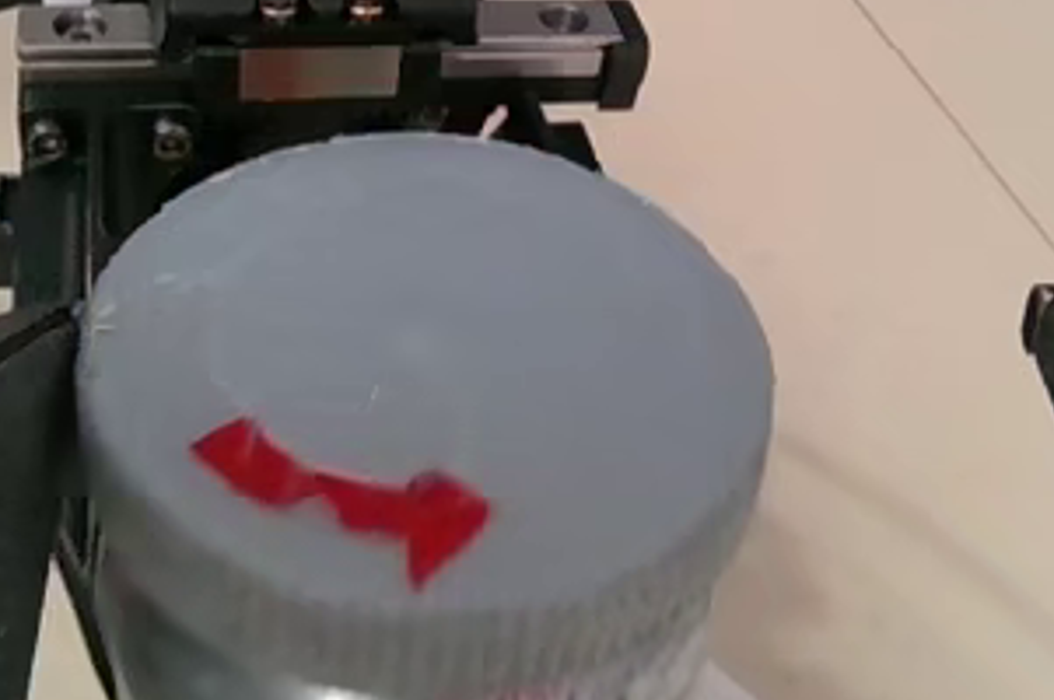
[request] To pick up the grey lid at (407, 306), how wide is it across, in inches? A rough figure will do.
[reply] 2
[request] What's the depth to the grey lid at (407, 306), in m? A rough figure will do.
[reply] 0.10
